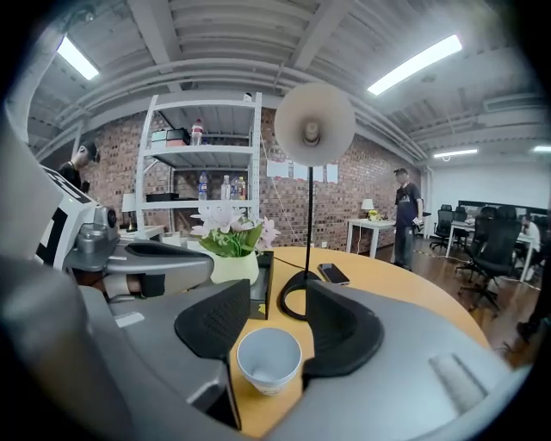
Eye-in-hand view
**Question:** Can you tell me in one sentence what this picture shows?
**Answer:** It shows my gripper's jaws around a small pale cup on a round wooden-coloured table, with a lamp, flowers and an office-like room beyond.

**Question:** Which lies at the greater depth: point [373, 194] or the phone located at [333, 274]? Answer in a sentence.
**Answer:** The more distant is point [373, 194].

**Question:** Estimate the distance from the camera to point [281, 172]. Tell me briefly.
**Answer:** 1.62 meters, roughly.

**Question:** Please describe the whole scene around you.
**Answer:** I'm at a yellowish table holding a cup, a pot of pale flowers, a phone and a lamp with a round shade. Behind it are a metal shelf unit with bottles and a brick-patterned wall, with people standing to the left and right. Further off on the right are desks and black office chairs under bright ceiling lights.

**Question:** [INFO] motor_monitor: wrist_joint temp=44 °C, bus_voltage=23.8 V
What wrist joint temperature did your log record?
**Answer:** 44 °C

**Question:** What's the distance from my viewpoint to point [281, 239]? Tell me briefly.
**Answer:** Somewhere near 1.72 meters.

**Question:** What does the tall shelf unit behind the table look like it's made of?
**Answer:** It looks like it's made of light grey painted metal.

